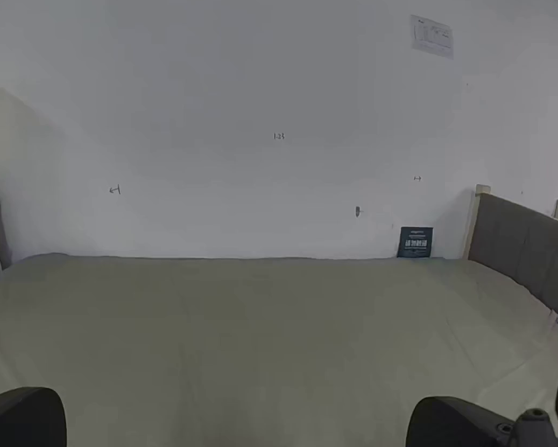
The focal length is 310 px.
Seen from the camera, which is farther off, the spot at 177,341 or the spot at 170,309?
Of the spot at 177,341 and the spot at 170,309, the camera is farther from the spot at 170,309.
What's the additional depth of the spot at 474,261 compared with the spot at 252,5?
Along the viewing axis, the spot at 474,261 lies beyond the spot at 252,5 by 0.24 m.
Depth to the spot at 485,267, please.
From where the picture was taken, the spot at 485,267 is about 1.11 m away.
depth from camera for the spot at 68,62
Seen from the camera, the spot at 68,62 lies at a depth of 0.92 m.
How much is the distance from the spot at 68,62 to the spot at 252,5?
As the crow flies, the spot at 68,62 to the spot at 252,5 is 0.75 m.
